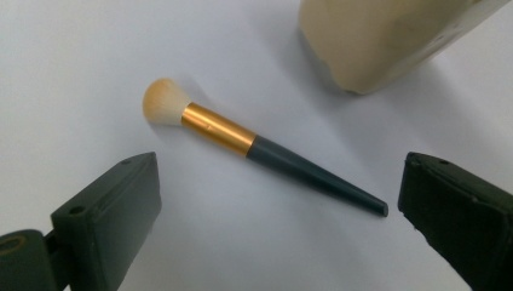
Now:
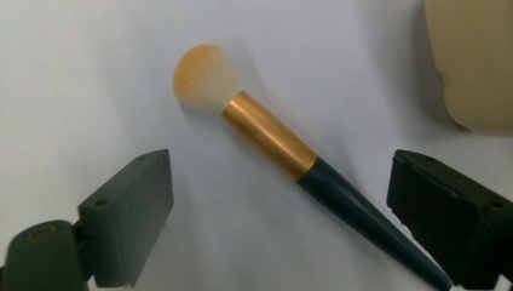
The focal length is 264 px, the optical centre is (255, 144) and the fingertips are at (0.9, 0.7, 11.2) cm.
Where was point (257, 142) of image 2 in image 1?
[209, 134]
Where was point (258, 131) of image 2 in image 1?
[209, 125]
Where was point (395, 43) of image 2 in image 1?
[290, 52]
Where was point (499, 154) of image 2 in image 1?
[384, 105]
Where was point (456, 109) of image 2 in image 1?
[340, 79]
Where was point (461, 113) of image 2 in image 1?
[344, 80]
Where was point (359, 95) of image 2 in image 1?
[278, 90]
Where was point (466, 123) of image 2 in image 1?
[350, 86]
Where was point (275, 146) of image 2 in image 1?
[222, 132]
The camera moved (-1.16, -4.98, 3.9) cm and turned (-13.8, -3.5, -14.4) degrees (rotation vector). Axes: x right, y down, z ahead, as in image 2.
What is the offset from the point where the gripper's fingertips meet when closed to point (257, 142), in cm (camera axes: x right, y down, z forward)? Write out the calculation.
Same point in image 1: (209, 134)
Lens distortion: small
Without the rotation = (209, 134) rotated by (13.8, 3.5, 14.4) degrees = (236, 60)
Disparity in y = 60 - 142 = -82 px
Pixels from centre = 60 - 144 = -84 px
Depth = (focal length * move down - pixels from centre * move ahead) / disparity = (264 * (-4.98) - (-84) * 3.9) / (-82) = (-1314.72 - (-327.6)) / (-82) = -987.12 / (-82) = 12.0 cm
Right of the camera = (x - centre x) * depth / focal length = (257 - 255) * 12.0 / 264 = 0.1 cm
Down from the camera = (y - centre y) * depth / focal length = (142 - 144) * 12.0 / 264 = -0.1 cm
From the fingertips = (right, down, depth) - fingertips = (0.1, -0.1, 12.0) - (0.9, 0.7, 11.2) = (-0.8, -0.8, 0.8) cm
Between the fingers? maybe
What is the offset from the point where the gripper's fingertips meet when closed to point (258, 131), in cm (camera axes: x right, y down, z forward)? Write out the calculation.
Same point in image 1: (209, 125)
Lens distortion: small
Without the rotation = (209, 125) rotated by (13.8, 3.5, 14.4) degrees = (238, 50)
Disparity in y = 50 - 131 = -81 px
Pixels from centre = 50 - 144 = -94 px
Depth = (focal length * move down - pixels from centre * move ahead) / disparity = (264 * (-4.98) - (-94) * 3.9) / (-81) = (-1314.72 - (-366.6)) / (-81) = -948.12 / (-81) = 11.7 cm
Right of the camera = (x - centre x) * depth / focal length = (258 - 255) * 11.7 / 264 = 0.1 cm
Down from the camera = (y - centre y) * depth / focal length = (131 - 144) * 11.7 / 264 = -0.6 cm
From the fingertips = (right, down, depth) - fingertips = (0.1, -0.6, 11.7) - (0.9, 0.7, 11.2) = (-0.8, -1.3, 0.5) cm
Between the fingers? maybe
